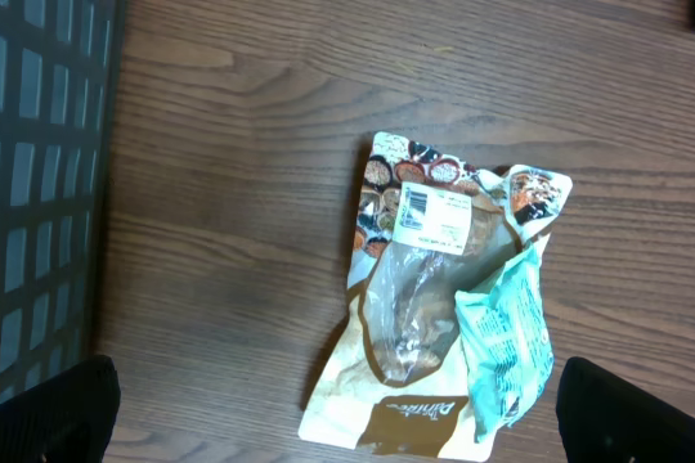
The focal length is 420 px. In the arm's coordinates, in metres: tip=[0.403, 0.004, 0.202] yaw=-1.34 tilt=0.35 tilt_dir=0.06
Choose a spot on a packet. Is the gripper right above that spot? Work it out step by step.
Packet: pixel (435, 377)
Going straight down, the gripper lands at: (314, 247)
Gap right in the image ≈ 0.085 m
Gap up in the image ≈ -0.089 m
Image right, in the arm's axes = (cos(yaw), sin(yaw)) = (cos(-1.34), sin(-1.34)) = (0.229, -0.973)
Image up, in the arm's axes = (-sin(yaw), cos(yaw)) = (0.973, 0.229)
Move = gap right × image right + gap up × image up = 0.085 × (0.229, -0.973) + (-0.089) × (0.973, 0.229) = (-0.067, -0.103) m
New position = tip + move = (0.403, 0.004) + (-0.067, -0.103) = (0.336, -0.099) m
Length of the move = √((-0.067)² + (-0.103)²) = 0.123 m
Lined up (within 0.02 m)? 0.123 ≥ 0.02, so no
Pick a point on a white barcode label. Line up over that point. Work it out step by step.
White barcode label: pixel (431, 225)
Going straight down, the gripper lands at: (314, 247)
Gap right in the image ≈ 0.076 m
Gap up in the image ≈ 0.019 m
Image right, in the arm's axes = (cos(yaw), sin(yaw)) = (cos(-1.34), sin(-1.34)) = (0.229, -0.973)
Image up, in the arm's axes = (-sin(yaw), cos(yaw)) = (0.973, 0.229)
Move = gap right × image right + gap up × image up = 0.076 × (0.229, -0.973) + 0.019 × (0.973, 0.229) = (0.036, -0.070) m
New position = tip + move = (0.403, 0.004) + (0.036, -0.070) = (0.439, -0.066) m
Length of the move = √(0.036² + (-0.070)²) = 0.079 m
Lined up to begin with (within 0.02 m)? 0.079 ≥ 0.02, so no
